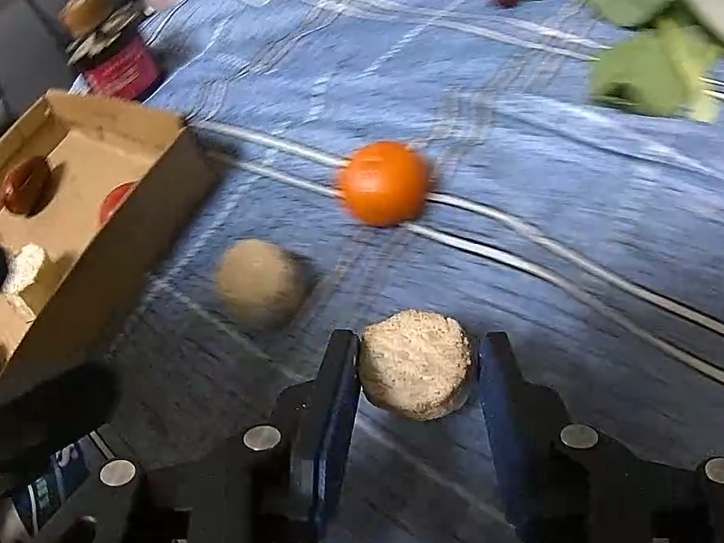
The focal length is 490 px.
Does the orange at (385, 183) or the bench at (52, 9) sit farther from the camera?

the bench

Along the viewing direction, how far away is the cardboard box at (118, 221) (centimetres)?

17.2 centimetres

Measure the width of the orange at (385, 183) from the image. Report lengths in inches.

1.3 inches

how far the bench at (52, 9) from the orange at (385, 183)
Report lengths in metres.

1.097 metres

